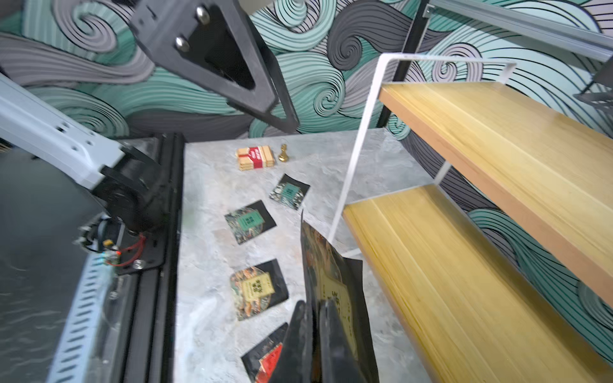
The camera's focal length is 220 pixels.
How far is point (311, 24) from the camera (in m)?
0.581
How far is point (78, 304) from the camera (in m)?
0.327
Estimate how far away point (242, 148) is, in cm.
62.2
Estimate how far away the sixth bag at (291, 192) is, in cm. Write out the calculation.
Actual size ≈ 7.6 cm
Edge pixels: (276, 185), (303, 198)
Size in pixels = √((303 - 276)² + (198 - 185)²) = 30 px
Distance from the camera = focal length × actual size / size in pixels = 220 × 7.6 / 30 = 55.7 cm
